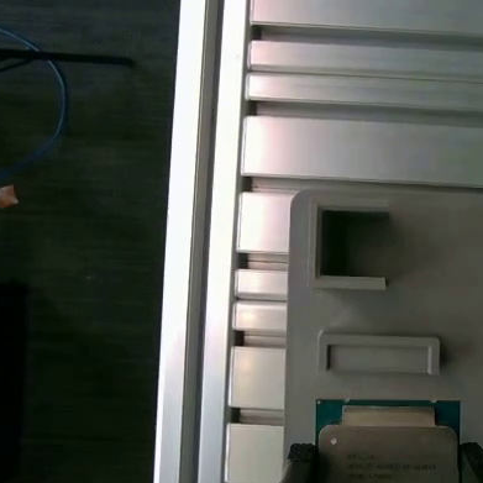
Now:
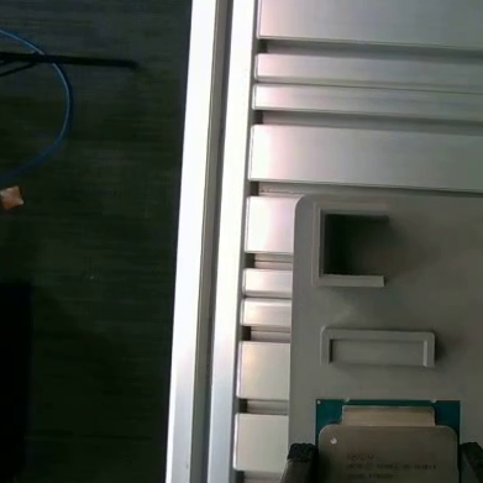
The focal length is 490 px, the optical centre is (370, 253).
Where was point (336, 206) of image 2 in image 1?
[334, 203]
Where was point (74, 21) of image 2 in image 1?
[70, 18]
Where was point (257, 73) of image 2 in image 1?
[251, 61]
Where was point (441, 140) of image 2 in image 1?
[446, 132]
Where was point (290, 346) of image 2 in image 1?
[286, 352]
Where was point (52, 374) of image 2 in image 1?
[47, 376]
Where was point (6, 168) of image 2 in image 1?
[1, 167]
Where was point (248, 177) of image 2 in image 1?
[241, 172]
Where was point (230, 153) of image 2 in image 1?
[221, 147]
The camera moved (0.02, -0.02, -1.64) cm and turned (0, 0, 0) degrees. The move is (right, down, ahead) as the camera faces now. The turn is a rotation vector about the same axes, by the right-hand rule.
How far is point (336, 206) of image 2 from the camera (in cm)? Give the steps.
Match in image 1: (334, 203)
Lens distortion: small
With the camera's turn undone = (334, 203) rotated by (0, 0, 0) degrees = (334, 203)
Parallax in y = 203 - 206 = -3 px, too small to triangulate
Depth by eye ~ 22.7 cm
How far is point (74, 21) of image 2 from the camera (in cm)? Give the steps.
Match in image 1: (70, 18)
Lens distortion: small
With the camera's turn undone = (70, 18) rotated by (0, 0, 0) degrees = (70, 18)
Parallax in x = 70 - 74 = -4 px, too small to triangulate
Depth by eye ~ 112.2 cm
